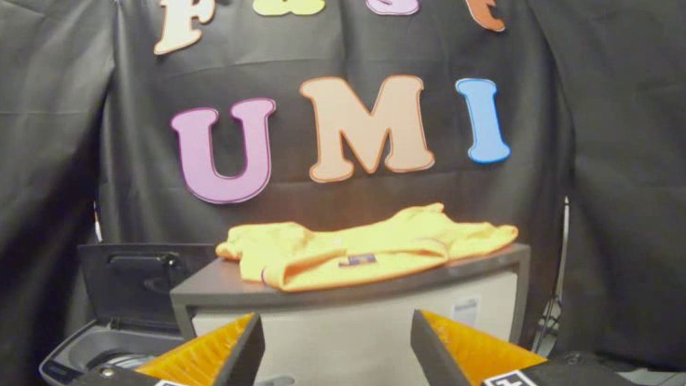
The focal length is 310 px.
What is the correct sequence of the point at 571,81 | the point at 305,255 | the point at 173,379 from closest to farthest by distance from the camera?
the point at 173,379 → the point at 305,255 → the point at 571,81

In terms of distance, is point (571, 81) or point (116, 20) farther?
point (571, 81)

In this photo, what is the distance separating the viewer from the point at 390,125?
2.463 feet

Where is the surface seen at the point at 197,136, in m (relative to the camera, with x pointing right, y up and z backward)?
(-0.386, 0.171, -0.732)

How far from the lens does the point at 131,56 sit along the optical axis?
0.674m

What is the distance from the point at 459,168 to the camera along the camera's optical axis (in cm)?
79.7

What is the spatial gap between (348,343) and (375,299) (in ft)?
0.201

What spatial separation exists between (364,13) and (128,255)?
3.067 ft

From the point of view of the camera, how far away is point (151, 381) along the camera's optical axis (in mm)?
61

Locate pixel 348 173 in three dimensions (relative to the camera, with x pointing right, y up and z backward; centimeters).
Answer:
(1.3, 5.4, -74.6)

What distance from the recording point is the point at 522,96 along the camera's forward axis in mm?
818

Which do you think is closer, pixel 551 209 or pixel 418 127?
pixel 418 127

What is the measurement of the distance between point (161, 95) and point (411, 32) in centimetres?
75.2

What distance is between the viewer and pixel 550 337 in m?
1.039

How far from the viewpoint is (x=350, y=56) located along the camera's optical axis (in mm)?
742

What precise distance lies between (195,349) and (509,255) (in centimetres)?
29.8

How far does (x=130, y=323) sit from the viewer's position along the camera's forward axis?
1.589 ft

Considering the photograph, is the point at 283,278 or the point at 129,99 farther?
the point at 129,99

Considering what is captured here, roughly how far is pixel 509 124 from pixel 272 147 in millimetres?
693

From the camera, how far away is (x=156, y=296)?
19.65 inches

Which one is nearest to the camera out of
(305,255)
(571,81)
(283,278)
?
(283,278)

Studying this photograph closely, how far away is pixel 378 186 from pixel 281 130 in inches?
11.50

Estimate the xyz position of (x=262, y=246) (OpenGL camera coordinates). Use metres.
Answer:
(-0.093, -0.071, -0.341)
